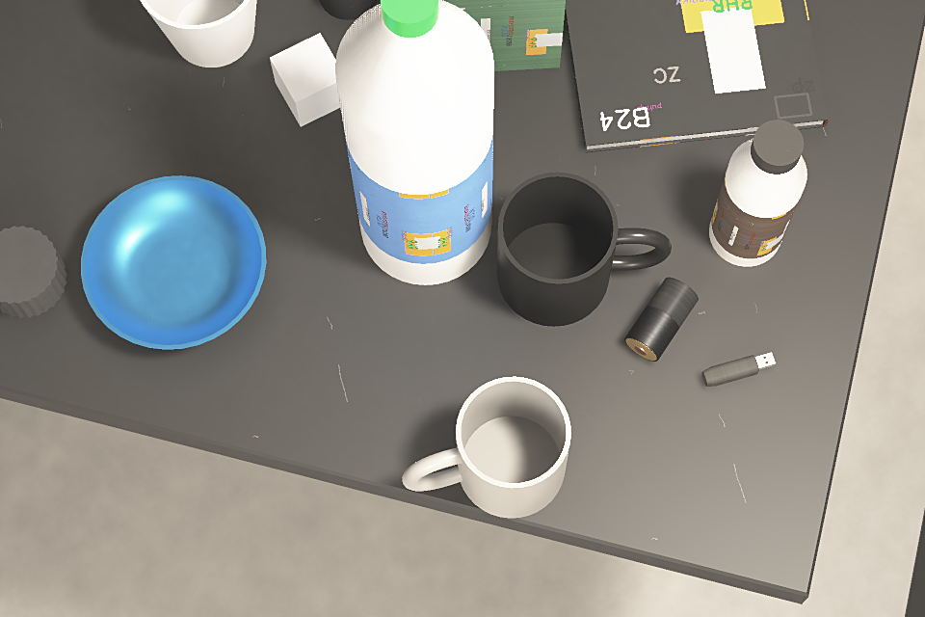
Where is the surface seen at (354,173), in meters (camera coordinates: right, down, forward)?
(-0.065, -0.082, 1.113)

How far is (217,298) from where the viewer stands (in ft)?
4.002

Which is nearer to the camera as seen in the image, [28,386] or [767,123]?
[767,123]

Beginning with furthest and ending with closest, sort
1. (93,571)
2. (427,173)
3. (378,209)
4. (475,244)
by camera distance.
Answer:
1. (93,571)
2. (475,244)
3. (378,209)
4. (427,173)

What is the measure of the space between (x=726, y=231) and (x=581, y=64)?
0.539 feet

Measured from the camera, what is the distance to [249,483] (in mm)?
1926

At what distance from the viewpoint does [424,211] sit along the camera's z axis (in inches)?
43.49

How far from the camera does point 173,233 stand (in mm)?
1235

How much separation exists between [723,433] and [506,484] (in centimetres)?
17.1

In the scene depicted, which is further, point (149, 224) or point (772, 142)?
point (149, 224)

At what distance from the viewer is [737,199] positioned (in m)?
1.141

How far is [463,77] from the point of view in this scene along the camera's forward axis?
0.995 m

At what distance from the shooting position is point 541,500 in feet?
3.773

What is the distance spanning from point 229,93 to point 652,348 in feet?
1.127

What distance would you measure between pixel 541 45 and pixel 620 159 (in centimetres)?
9.3

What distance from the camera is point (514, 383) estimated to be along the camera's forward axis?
44.21 inches

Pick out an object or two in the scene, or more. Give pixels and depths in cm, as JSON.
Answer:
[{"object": "bowl", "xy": [173, 262], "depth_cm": 122.8}, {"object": "cube", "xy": [307, 79], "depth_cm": 123.4}]

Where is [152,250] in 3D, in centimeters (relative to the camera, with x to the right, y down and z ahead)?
(-20.7, -3.9, 123.2)
